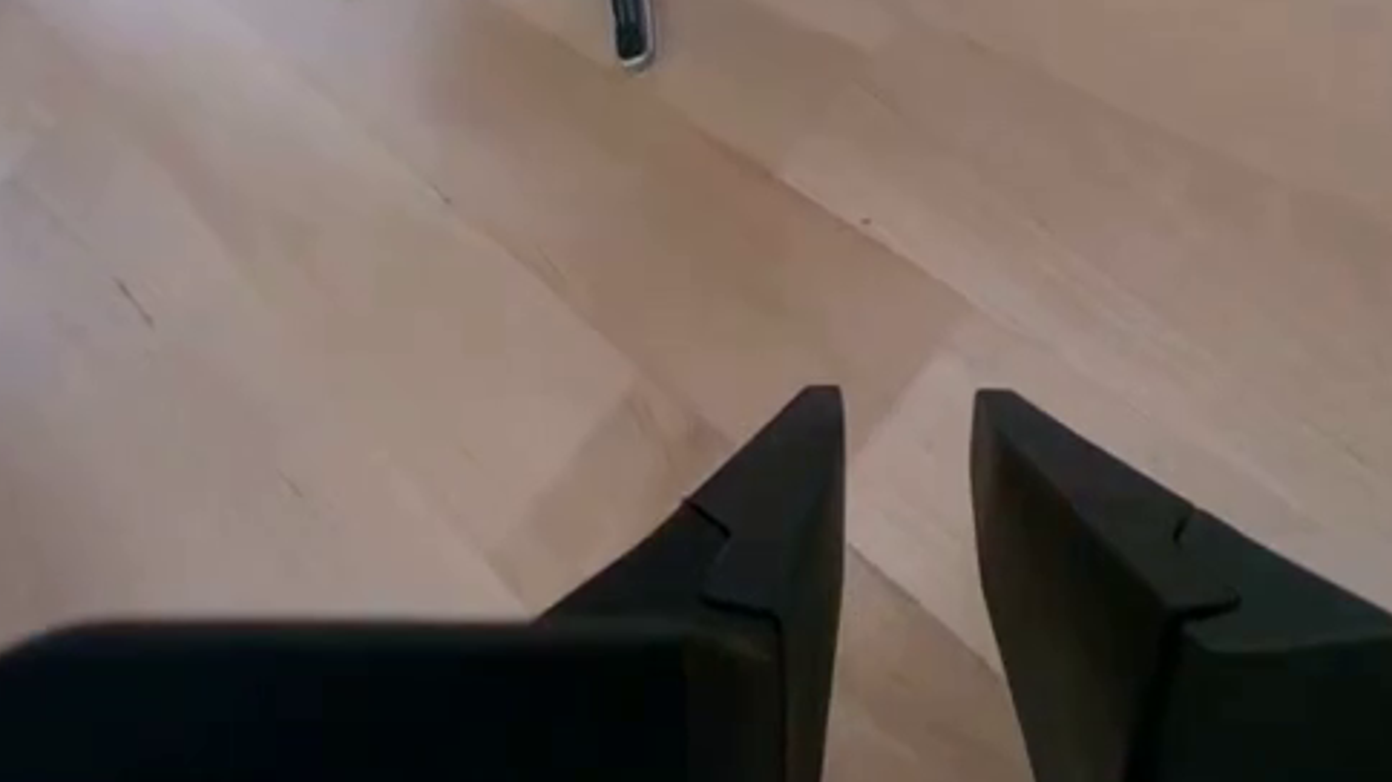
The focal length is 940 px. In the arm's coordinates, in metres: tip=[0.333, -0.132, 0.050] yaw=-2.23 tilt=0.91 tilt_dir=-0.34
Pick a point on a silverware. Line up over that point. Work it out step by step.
Silverware: pixel (634, 18)
Where the gripper would land: (1009, 531)
Gap right in the image ≈ -0.079 m
Gap up in the image ≈ 0.130 m
Image right, in the arm's axes = (cos(yaw), sin(yaw)) = (cos(-2.23), sin(-2.23)) = (-0.612, -0.790)
Image up, in the arm's axes = (-sin(yaw), cos(yaw)) = (0.790, -0.612)
Move = gap right · image right + gap up · image up = -0.079 · (-0.612, -0.790) + 0.130 · (0.790, -0.612) = (0.151, -0.017) m
Target = tip + move = (0.333, -0.132) + (0.151, -0.017) = (0.484, -0.149) m
Distance to move = √(0.151² + (-0.017)²) = 0.152 m
Already lined up (within 0.02 m)? 0.152 ≥ 0.02, so no
